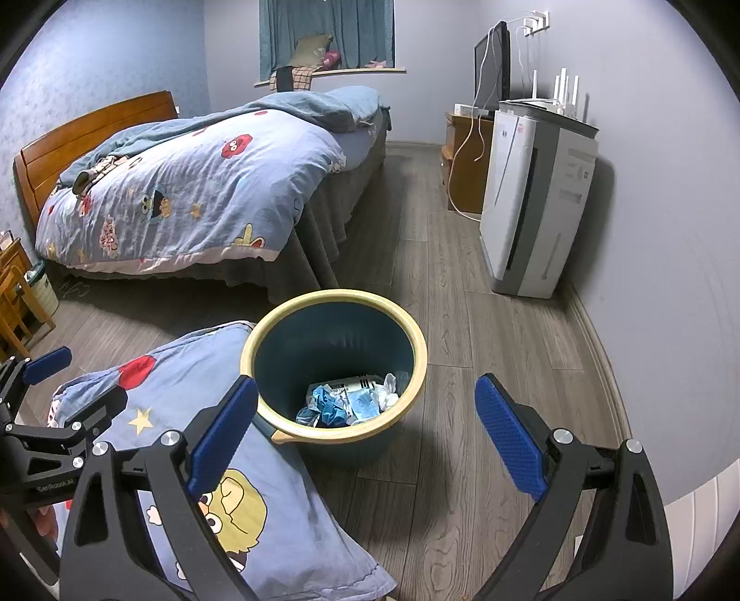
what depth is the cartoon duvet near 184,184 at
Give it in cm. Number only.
54.8

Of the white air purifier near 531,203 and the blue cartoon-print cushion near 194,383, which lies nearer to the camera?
blue cartoon-print cushion

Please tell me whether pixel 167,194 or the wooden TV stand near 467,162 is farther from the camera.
wooden TV stand near 467,162

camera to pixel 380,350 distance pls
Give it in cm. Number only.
50.5

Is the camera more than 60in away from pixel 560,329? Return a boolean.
false

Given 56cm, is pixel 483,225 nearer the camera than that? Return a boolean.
false

